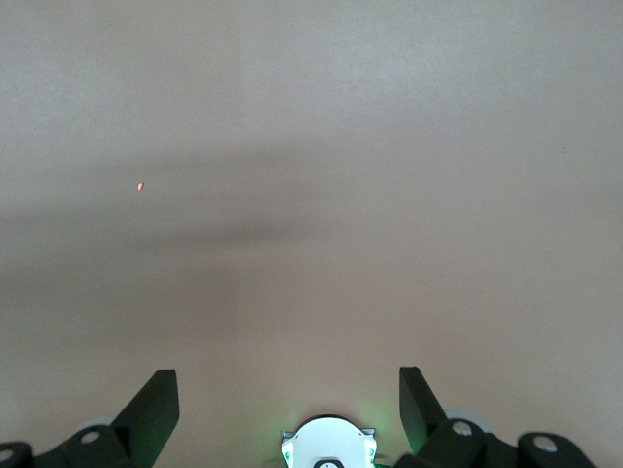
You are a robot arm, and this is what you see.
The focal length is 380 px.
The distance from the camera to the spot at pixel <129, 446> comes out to 11 cm.
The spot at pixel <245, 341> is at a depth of 68 cm.
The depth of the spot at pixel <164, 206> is 60 cm.
